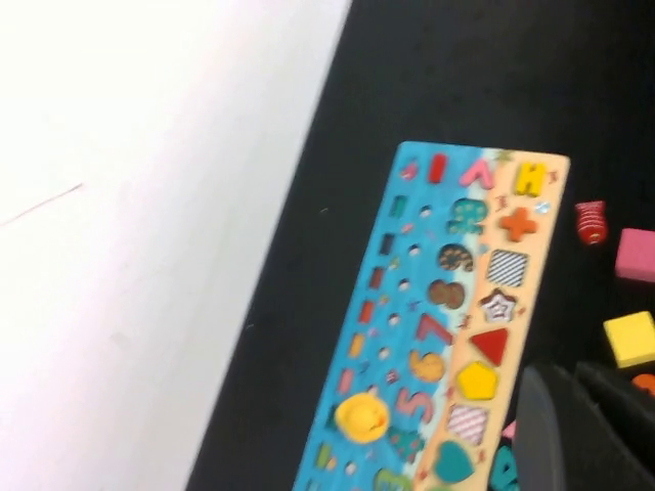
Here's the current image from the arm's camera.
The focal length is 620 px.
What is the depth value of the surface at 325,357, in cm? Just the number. 64.7
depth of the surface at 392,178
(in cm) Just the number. 69.1
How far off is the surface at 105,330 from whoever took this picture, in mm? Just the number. 579
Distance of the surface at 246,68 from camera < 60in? Yes.
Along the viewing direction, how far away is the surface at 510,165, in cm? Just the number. 63.5
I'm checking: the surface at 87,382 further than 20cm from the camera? Yes.
